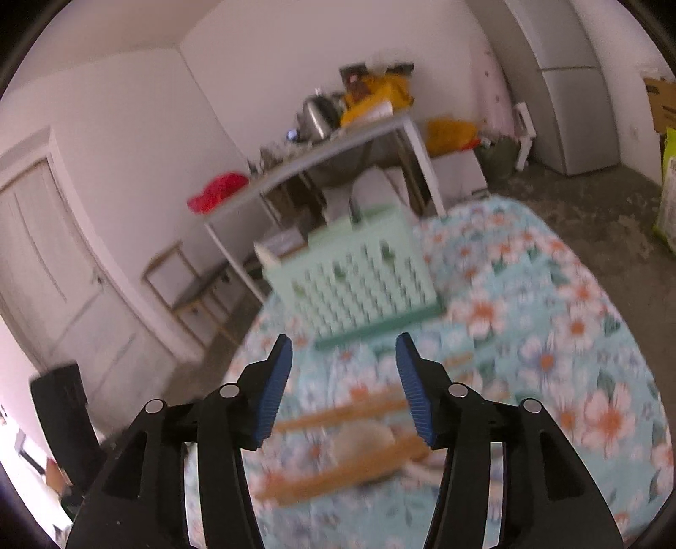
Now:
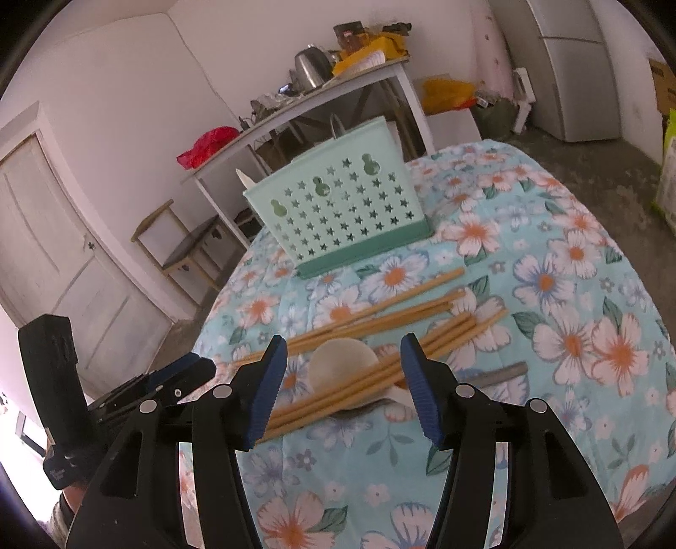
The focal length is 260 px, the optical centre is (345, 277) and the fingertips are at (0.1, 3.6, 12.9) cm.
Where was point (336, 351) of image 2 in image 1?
[356, 431]
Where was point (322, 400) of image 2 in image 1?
[345, 470]
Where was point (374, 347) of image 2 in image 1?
[391, 425]
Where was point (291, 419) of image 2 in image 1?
[317, 485]
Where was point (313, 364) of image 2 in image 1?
[336, 441]
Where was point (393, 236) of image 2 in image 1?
[408, 315]
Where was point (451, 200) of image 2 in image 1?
[461, 275]
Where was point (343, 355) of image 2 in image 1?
[363, 434]
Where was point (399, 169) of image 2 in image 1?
[414, 254]
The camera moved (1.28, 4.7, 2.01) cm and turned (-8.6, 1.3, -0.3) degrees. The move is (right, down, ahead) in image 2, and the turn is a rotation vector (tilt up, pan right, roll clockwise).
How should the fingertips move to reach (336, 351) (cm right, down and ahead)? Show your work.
In image 1: (356, 431)
Lens distortion: too large to triangulate
Estimated depth ≈ 20.6 cm
Right of the camera ≈ -0.8 cm
Down from the camera ≈ 6.0 cm
Offset = (right, down, depth) − fingertips = (-0.8, 6.0, 20.6) − (0.1, 3.6, 12.9) = (-0.9, 2.4, 7.7) cm
Between the fingers? no
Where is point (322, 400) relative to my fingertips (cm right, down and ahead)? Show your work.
In image 1: (345, 470)
Lens distortion: too large to triangulate
Estimated depth ≈ 17.8 cm
Right of the camera ≈ -1.7 cm
Down from the camera ≈ 9.2 cm
Offset = (right, down, depth) − fingertips = (-1.7, 9.2, 17.8) − (0.1, 3.6, 12.9) = (-1.8, 5.6, 4.9) cm
Between the fingers? no
